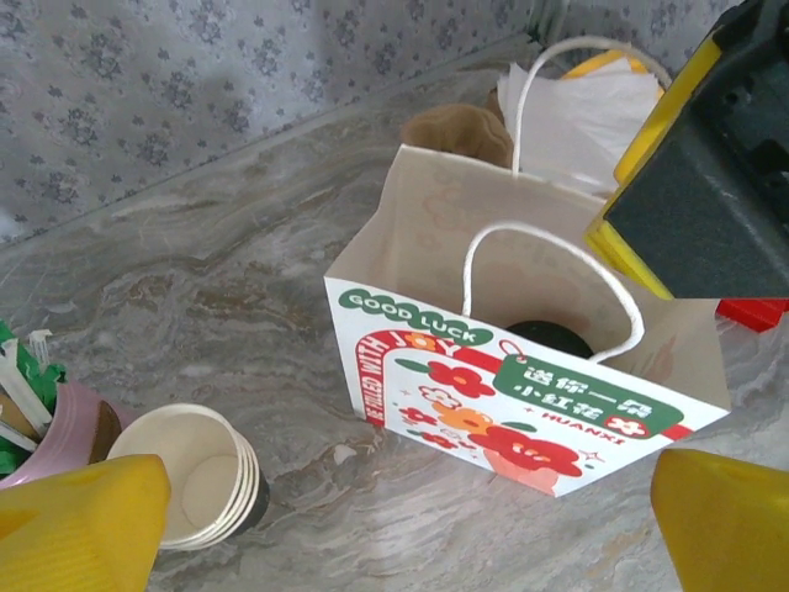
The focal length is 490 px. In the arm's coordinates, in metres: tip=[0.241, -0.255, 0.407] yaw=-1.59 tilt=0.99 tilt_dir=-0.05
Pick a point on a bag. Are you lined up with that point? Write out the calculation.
Bag: at (518, 382)
Going straight down, the gripper lands at: (387, 563)
Gap right in the picture ≈ 0.072 m
Gap up in the picture ≈ 0.084 m
Picture right, in the arm's axes = (cos(yaw), sin(yaw)) = (cos(-1.59), sin(-1.59)) = (-0.019, -1.000)
Picture up, in the arm's axes = (-sin(yaw), cos(yaw)) = (1.000, -0.019)
Move = gap right * picture right + gap up * picture up = 0.072 * (-0.019, -1.000) + 0.084 * (1.000, -0.019) = (0.083, -0.074) m
New position = tip + move = (0.241, -0.255) + (0.083, -0.074) = (0.324, -0.329) m
Distance to move = sqrt(0.083^2 + (-0.074)^2) = 0.111 m
Lined up (within 0.02 m)? 0.111 >= 0.02, so no
